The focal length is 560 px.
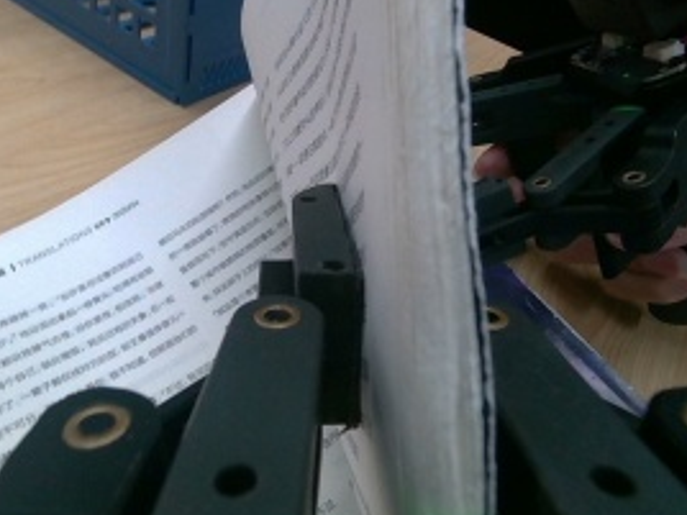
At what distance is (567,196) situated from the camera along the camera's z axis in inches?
5.81

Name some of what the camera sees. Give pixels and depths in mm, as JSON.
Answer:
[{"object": "printed white page", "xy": [88, 267], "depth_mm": 196}]

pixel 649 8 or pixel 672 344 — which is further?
pixel 672 344

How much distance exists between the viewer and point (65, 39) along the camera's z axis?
11.85 inches

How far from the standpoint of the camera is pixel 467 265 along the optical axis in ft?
0.202

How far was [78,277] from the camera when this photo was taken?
193 millimetres

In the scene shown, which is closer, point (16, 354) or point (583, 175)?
point (583, 175)

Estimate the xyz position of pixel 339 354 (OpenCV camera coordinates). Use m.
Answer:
(-0.001, 0.015, 0.086)

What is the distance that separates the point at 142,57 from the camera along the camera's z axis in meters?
0.278

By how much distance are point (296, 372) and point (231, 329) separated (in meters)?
0.013

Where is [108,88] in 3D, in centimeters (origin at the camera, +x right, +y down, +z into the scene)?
(-12.3, -8.9, 28.0)

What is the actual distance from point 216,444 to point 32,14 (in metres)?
0.348

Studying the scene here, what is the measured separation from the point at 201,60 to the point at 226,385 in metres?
0.243

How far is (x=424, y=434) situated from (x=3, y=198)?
8.35 inches

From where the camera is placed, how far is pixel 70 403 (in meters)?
0.062

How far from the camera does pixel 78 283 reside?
19.1cm

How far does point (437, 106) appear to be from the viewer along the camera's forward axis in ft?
0.199

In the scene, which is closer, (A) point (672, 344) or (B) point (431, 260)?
(B) point (431, 260)
